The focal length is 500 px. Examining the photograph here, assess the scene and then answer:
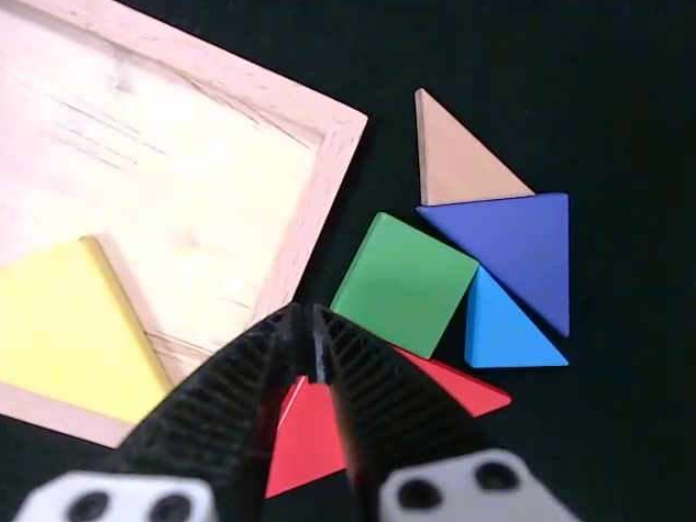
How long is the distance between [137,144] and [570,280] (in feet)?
0.487

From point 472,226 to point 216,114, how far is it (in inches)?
3.44

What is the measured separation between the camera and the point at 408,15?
15.5 cm

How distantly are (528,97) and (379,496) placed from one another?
0.448 ft

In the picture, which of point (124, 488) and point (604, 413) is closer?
point (124, 488)

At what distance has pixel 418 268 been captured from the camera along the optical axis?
16.0 cm

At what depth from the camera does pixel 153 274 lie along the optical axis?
155mm

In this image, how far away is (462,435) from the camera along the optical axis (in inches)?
3.45

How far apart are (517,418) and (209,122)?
0.474 feet

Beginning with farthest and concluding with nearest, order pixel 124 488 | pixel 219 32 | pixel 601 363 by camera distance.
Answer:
pixel 601 363 > pixel 219 32 > pixel 124 488

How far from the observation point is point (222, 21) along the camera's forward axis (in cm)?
14.8

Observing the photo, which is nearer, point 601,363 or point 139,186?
point 139,186

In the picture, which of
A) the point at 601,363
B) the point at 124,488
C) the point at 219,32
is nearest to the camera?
the point at 124,488

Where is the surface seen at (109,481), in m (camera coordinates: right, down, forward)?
(-0.036, 0.033, 0.075)

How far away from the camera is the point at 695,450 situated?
19.2 centimetres

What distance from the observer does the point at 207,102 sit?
0.489ft

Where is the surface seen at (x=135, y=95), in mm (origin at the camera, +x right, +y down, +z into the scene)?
(-63, -49, 147)

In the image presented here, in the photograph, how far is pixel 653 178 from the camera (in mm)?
173

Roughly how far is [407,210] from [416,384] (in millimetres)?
75

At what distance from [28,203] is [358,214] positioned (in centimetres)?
9.9

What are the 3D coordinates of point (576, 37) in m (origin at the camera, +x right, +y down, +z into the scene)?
(0.074, -0.073, 0.162)

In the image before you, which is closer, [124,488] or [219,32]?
[124,488]

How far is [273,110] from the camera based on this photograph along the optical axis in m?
0.148
